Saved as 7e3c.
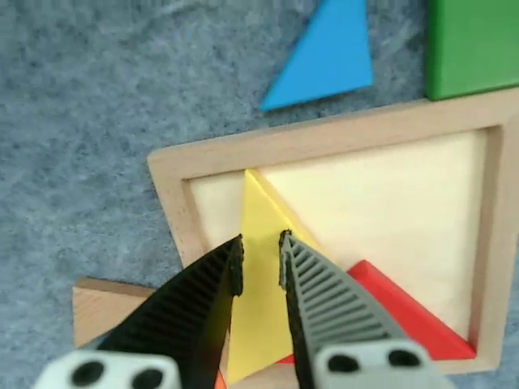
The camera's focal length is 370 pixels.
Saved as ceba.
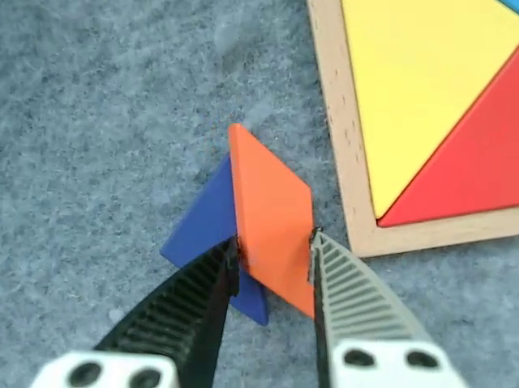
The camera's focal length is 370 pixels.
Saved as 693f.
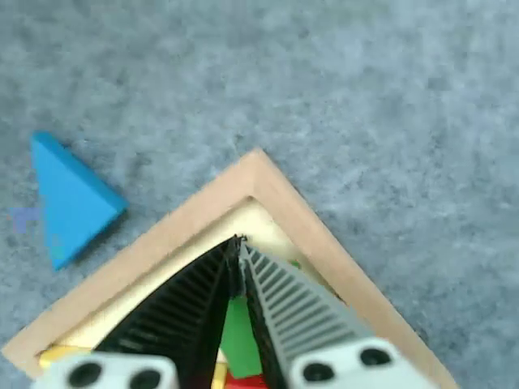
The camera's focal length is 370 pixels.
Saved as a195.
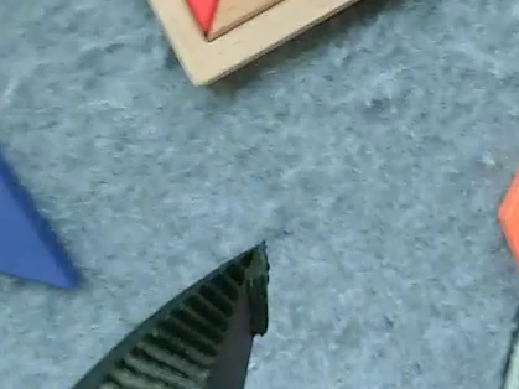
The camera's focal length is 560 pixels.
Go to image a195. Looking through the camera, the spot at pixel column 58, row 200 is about 194 mm away.
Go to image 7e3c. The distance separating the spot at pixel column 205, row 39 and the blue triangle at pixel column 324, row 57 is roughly 36 mm.
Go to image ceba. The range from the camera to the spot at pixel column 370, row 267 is 129 mm.
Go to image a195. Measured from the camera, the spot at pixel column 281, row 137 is 180 mm away.
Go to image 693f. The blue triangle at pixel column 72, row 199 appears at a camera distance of 113 mm.
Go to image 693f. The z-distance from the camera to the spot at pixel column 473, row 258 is 123 mm.
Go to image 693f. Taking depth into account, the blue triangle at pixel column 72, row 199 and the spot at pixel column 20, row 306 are 57 mm apart.
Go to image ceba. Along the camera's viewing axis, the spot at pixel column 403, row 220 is 116 mm out.
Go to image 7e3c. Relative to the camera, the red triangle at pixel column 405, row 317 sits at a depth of 147 mm.
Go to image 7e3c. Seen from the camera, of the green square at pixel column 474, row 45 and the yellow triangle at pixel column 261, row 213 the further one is the yellow triangle.
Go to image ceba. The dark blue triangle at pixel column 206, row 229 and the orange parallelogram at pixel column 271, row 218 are 25 mm apart.
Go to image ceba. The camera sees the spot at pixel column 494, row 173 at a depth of 110 mm.
